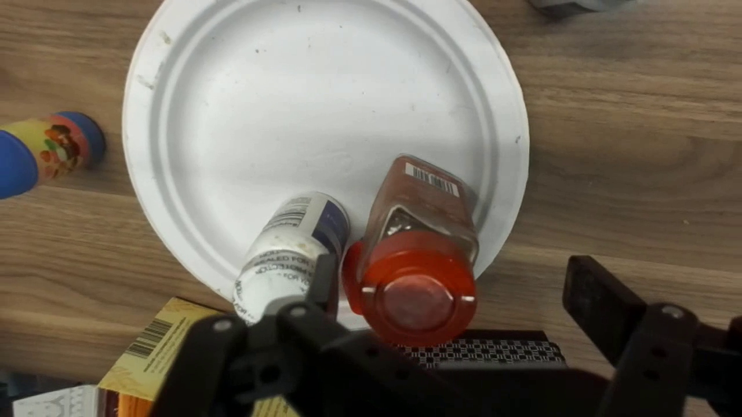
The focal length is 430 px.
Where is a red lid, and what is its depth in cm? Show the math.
Location: (415, 288)
Edge pixels: (367, 262), (471, 318)
Apparent size = sqrt((471 - 367)^2 + (318 - 262)^2) = 118 px
Actual size: about 4.3 cm
Distance from the camera = focal length * actual size / apparent size = 430 * 4.3 / 118 = 15.7 cm
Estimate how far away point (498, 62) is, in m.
0.199
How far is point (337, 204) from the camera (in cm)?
25.3
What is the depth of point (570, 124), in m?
0.227
